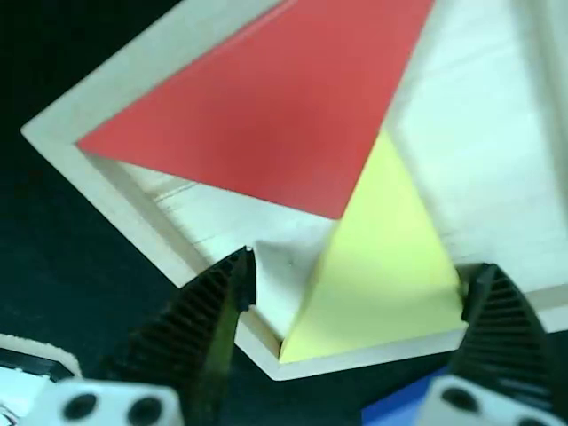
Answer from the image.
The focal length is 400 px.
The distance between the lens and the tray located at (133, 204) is 12.5 cm.
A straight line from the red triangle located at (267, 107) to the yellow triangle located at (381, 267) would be 6.3 cm long.
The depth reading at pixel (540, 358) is 8.6 cm.
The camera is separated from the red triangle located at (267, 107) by 10.2 cm.
